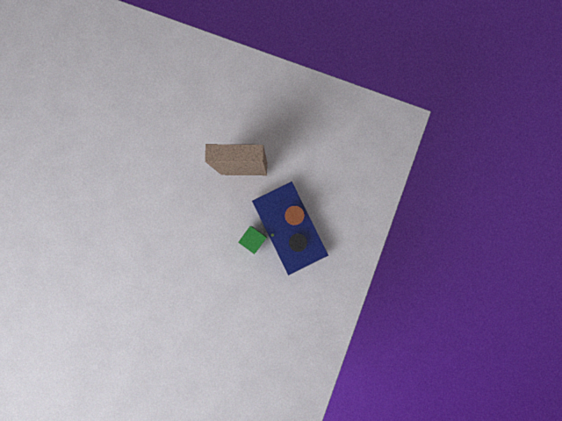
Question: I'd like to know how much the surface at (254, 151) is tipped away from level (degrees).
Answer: 0°

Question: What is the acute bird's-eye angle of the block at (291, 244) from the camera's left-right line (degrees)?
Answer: 64°

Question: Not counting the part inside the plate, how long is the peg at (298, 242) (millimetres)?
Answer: 14 millimeters

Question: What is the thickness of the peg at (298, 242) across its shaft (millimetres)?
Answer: 45 millimeters

